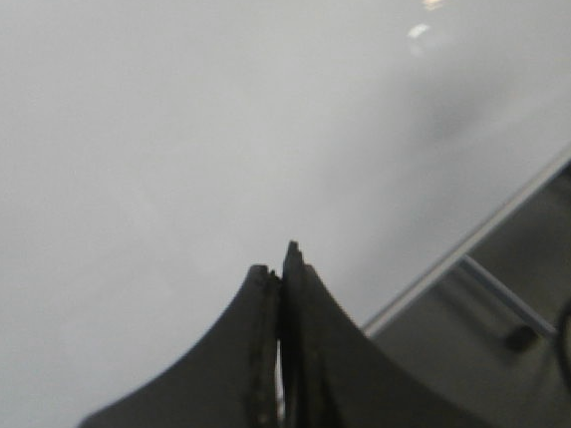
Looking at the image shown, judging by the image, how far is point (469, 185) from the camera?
0.48 metres

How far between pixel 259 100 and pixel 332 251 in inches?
5.40

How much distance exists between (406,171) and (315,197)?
0.322 feet

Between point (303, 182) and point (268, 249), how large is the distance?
2.09 inches

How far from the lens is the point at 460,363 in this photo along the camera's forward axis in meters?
1.10

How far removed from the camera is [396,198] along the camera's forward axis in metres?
0.41

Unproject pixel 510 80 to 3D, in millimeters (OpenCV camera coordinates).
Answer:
(214, -127, 463)

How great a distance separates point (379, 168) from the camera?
386mm

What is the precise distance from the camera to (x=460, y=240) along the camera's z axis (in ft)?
1.60

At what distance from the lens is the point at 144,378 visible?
312 millimetres

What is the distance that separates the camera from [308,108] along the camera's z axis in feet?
1.07

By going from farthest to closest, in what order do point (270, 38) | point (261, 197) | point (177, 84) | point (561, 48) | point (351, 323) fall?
point (561, 48) > point (261, 197) > point (270, 38) > point (177, 84) > point (351, 323)

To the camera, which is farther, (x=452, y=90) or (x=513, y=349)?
(x=513, y=349)

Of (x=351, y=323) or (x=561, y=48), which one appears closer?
(x=351, y=323)

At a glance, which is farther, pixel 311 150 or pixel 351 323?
pixel 311 150

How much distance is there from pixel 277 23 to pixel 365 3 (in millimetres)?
74

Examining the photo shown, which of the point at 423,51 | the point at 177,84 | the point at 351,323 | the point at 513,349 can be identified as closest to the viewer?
the point at 351,323

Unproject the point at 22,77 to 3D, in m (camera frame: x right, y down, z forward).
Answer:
(-0.122, -0.063, 0.226)

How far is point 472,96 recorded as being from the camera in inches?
17.06

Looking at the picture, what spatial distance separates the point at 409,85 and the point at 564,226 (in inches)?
47.13

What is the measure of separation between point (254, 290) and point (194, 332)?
0.23m

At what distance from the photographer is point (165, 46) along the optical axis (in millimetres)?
260

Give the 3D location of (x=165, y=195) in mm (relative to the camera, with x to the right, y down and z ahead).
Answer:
(-70, -11, 285)
